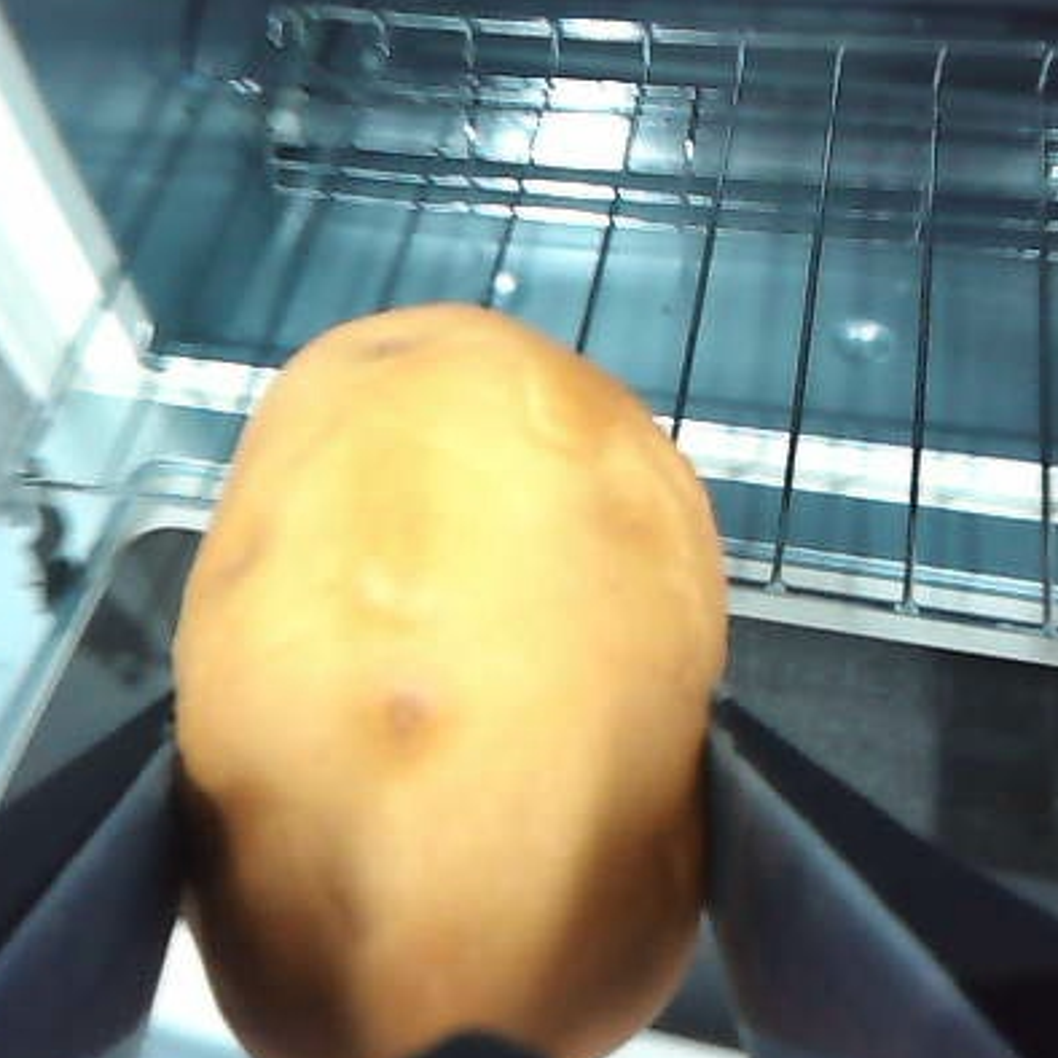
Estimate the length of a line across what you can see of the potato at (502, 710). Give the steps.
True size ~ 5.0 cm
Opposite edges: (178, 710), (707, 710)
Apparent size = 707 - 178 = 529 px
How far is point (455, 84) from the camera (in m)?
0.38
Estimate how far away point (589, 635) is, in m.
0.10
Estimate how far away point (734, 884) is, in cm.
11.6
